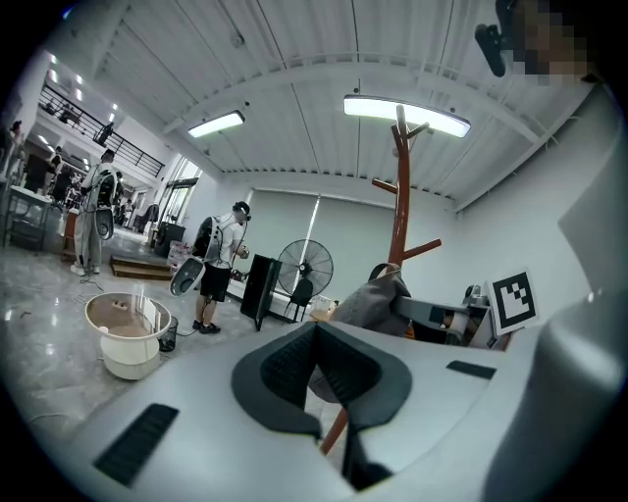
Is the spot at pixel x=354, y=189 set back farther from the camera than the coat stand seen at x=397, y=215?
Yes
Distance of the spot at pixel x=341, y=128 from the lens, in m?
1.613m
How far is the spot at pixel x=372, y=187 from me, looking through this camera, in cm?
256.4cm
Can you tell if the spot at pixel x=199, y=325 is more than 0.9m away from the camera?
Yes
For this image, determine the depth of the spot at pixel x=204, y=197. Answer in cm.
340.4cm
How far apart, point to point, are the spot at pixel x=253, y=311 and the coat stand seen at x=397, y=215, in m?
2.480m
